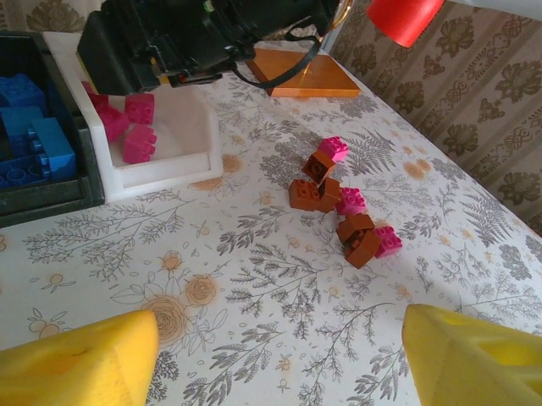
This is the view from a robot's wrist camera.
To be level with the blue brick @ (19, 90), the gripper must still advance 26 centimeters.
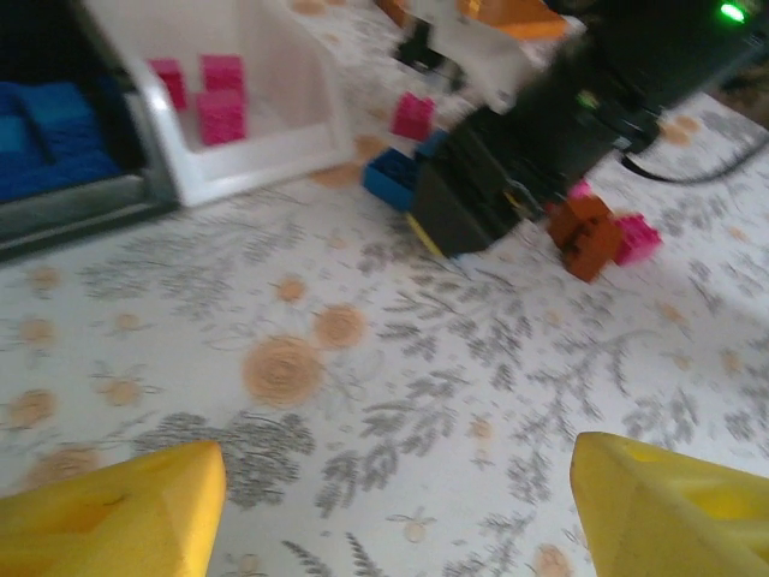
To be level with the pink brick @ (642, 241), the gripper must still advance 25 centimeters.
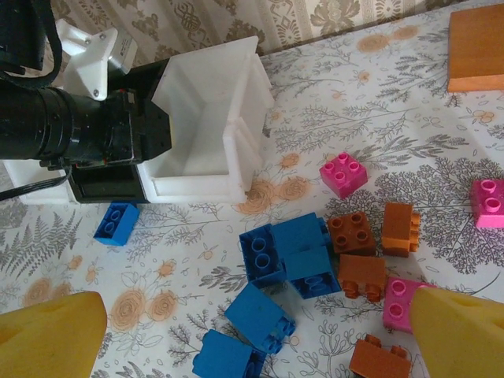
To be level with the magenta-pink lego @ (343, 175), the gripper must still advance 19 centimeters.
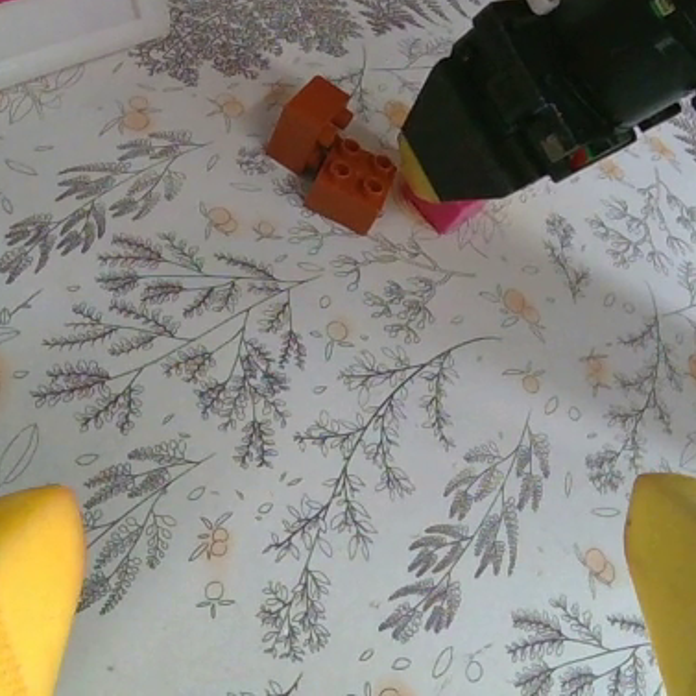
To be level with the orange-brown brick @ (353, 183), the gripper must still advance 23 centimeters.
